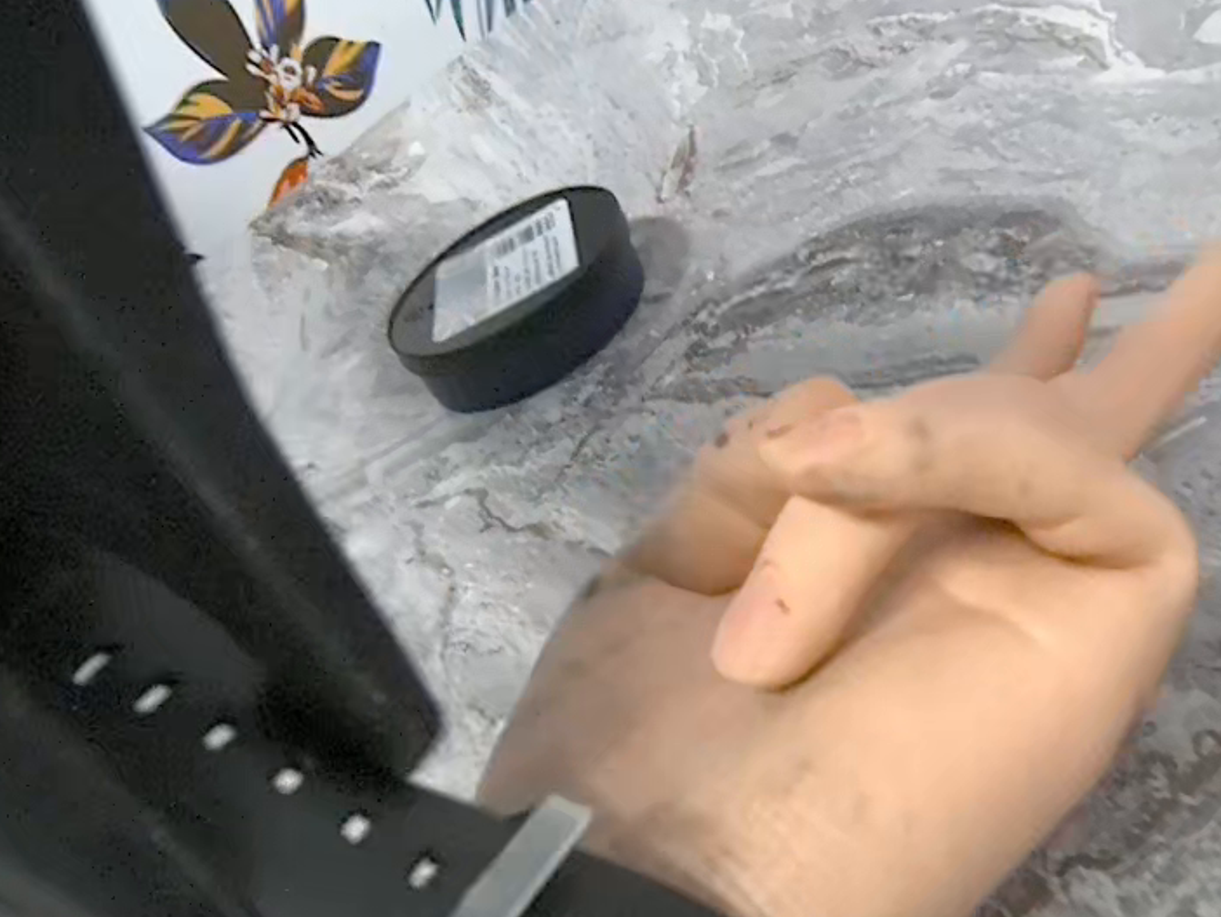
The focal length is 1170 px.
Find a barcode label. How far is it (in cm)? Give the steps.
Position in the image: (501, 272)
Opposite edges: (433, 306), (573, 235)
Span in the image = sqrt((573 - 433)^2 + (306 - 235)^2) = 157 px
Real span: about 4.6 cm
Distance from the camera = focal length * real span / span in the image = 1170 * 4.6 / 157 = 34.3 cm
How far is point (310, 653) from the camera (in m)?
0.106
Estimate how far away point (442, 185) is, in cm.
46.9
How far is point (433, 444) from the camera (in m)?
0.330
